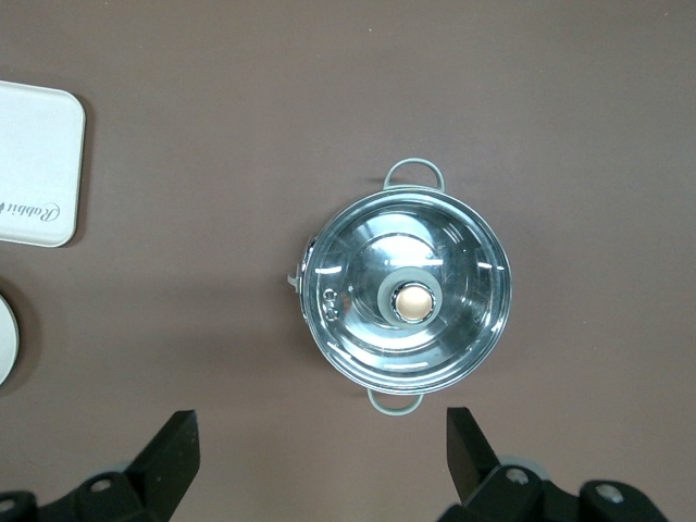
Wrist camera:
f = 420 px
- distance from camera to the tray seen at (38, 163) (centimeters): 59.1
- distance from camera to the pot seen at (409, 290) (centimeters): 47.3
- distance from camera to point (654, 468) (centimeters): 63.7
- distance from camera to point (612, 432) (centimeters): 63.2
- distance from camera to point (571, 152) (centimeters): 59.6
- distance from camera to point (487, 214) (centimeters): 60.4
